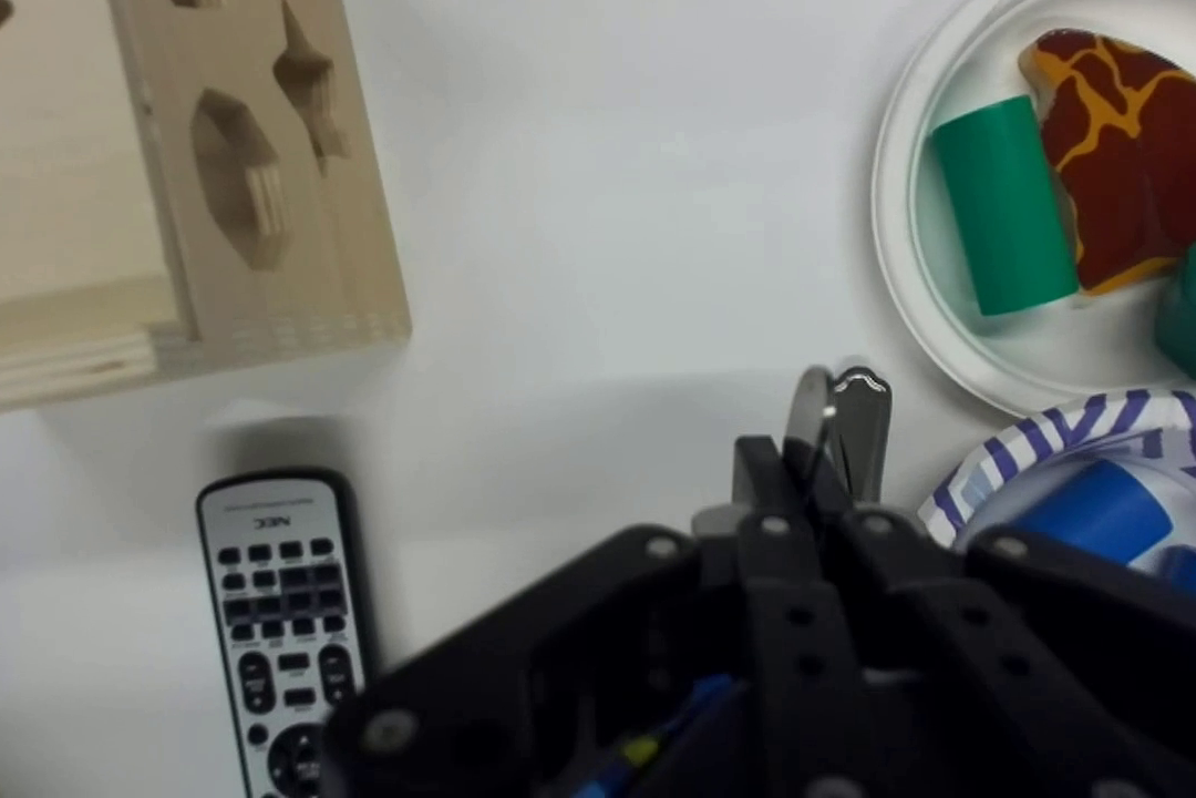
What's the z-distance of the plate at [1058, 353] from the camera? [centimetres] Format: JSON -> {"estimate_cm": 26.8}
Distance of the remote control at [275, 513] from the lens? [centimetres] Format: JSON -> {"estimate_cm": 26.0}
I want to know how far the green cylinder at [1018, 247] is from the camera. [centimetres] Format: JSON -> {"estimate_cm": 24.1}
